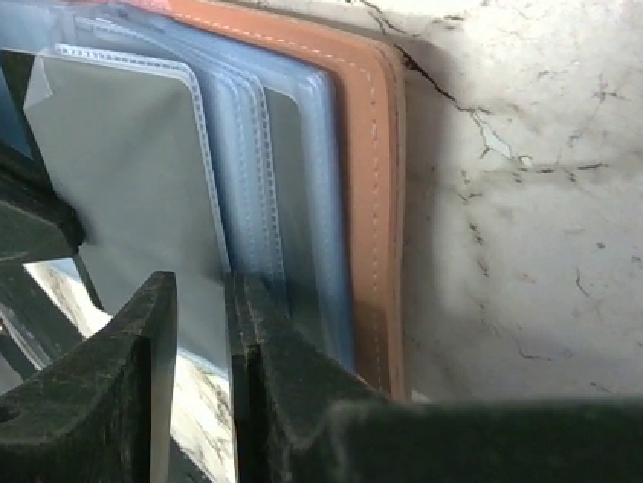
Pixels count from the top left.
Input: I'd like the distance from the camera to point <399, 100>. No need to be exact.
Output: I'd say 11 cm.
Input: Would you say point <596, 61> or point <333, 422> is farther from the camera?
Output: Point <596, 61>, I'd say.
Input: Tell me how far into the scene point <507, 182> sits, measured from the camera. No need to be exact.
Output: 10 cm.
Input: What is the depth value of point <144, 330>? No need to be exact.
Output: Maybe 10 cm.
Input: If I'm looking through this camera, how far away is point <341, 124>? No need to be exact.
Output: 11 cm or so.
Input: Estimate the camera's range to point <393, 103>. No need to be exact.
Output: 10 cm, roughly.
